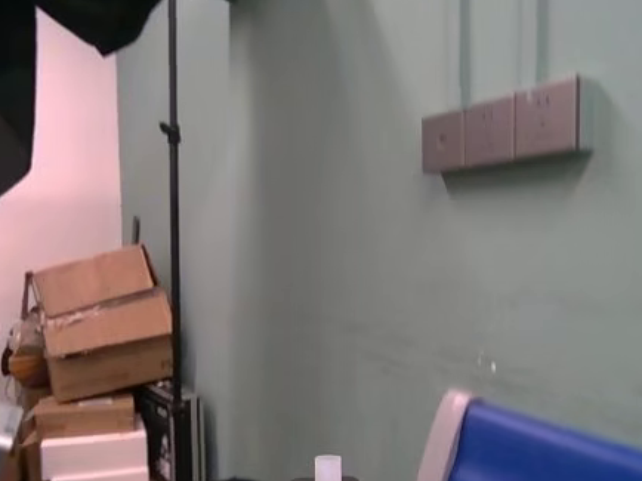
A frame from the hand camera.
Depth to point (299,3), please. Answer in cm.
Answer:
128.2
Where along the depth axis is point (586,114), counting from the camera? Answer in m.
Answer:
0.712
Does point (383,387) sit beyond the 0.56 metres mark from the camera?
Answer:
yes
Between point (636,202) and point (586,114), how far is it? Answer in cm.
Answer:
11.8
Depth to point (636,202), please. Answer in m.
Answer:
0.680
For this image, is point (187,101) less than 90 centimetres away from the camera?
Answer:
no
